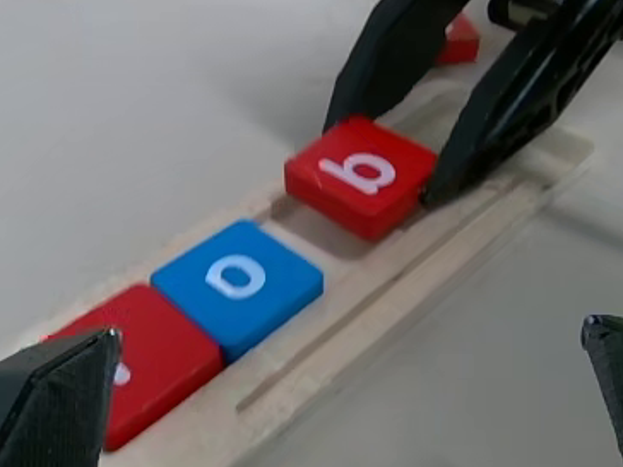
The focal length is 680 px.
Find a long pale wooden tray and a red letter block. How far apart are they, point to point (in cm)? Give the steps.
Long pale wooden tray: at (380, 286), depth ~ 16.5 cm
Red letter block: at (360, 175), depth ~ 17.6 cm
Offset across the image ~ 3.0 cm
Depth offset = 17.6 - 16.5 = 1.1 cm
Distance = sqrt(offset across the image**2 + depth offset**2) = sqrt(3.0**2 + 1.1**2) = 3.2 cm
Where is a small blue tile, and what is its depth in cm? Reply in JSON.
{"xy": [238, 283], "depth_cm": 15.9}
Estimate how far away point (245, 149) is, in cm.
21.2
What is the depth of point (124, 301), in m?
0.155
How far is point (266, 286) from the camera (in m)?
0.159
